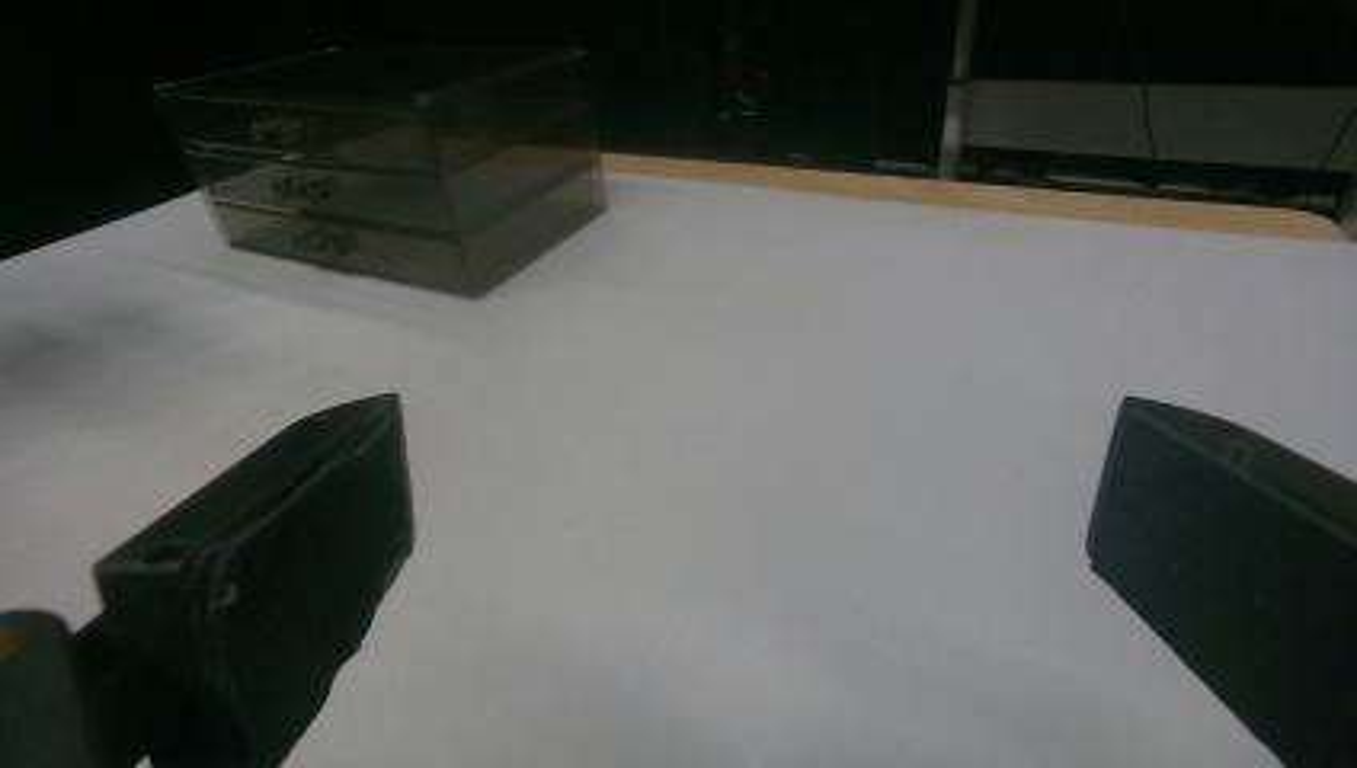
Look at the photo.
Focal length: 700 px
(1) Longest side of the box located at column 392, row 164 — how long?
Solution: 26.1 cm.
